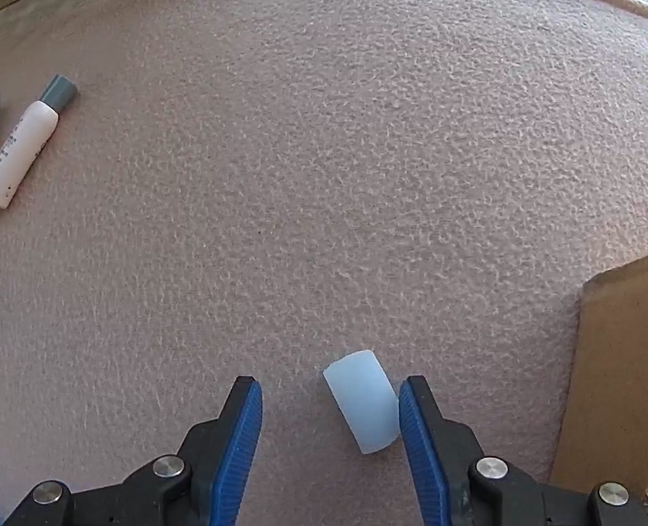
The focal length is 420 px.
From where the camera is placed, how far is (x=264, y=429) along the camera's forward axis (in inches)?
5.26

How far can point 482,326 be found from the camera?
0.132 metres

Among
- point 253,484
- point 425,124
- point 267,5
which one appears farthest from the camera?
point 267,5

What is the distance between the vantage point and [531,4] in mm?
160

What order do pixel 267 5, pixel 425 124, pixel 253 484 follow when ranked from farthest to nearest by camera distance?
pixel 267 5, pixel 425 124, pixel 253 484

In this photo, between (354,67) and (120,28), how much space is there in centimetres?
13.7

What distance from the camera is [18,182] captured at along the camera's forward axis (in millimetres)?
165

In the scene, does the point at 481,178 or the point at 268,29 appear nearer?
the point at 481,178

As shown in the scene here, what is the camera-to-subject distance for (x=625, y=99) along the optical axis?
5.69 inches

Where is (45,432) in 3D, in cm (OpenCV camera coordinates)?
(-12.3, 7.3, 14.2)

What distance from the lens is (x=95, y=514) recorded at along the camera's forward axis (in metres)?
0.063

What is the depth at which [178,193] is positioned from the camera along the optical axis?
156 millimetres

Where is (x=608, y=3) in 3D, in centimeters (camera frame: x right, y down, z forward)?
(15.7, -14.7, 15.7)

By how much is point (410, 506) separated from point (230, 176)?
0.136 metres

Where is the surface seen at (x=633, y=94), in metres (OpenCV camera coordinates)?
(0.145, -0.081, 0.144)

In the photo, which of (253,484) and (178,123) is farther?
(178,123)

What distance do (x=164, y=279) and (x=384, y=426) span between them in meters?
0.095

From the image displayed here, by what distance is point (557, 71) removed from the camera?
0.151m

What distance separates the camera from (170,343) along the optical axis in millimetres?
144

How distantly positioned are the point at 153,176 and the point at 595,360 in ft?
0.581

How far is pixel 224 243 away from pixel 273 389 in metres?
0.055

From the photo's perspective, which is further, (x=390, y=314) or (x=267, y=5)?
(x=267, y=5)
